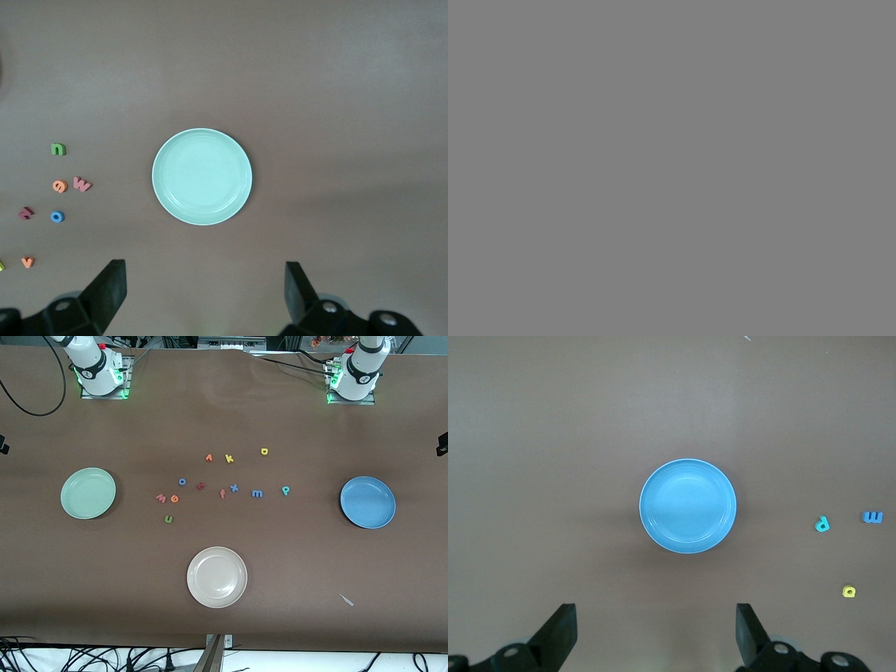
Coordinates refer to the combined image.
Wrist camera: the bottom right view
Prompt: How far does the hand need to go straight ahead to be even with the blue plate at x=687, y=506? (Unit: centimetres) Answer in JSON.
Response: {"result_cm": 40.5}

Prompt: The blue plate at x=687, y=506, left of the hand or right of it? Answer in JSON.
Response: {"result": "right"}

